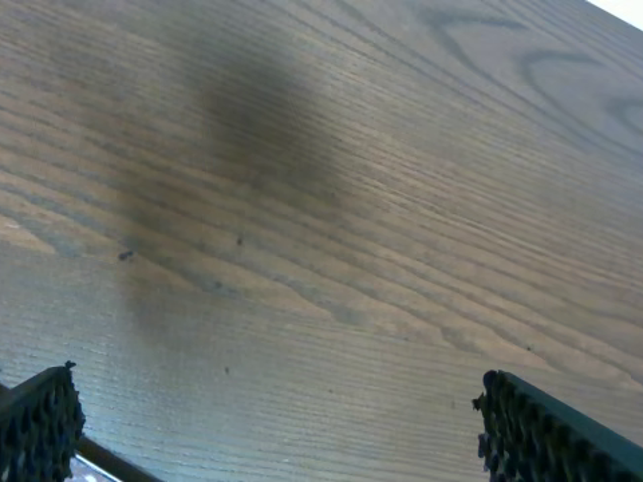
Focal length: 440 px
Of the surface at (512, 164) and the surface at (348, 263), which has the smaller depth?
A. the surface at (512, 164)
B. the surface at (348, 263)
B
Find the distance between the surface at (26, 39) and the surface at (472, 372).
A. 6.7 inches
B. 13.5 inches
B
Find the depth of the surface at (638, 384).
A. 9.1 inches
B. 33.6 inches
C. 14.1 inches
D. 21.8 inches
C
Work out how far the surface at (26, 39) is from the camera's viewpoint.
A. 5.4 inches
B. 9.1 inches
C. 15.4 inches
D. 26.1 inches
B
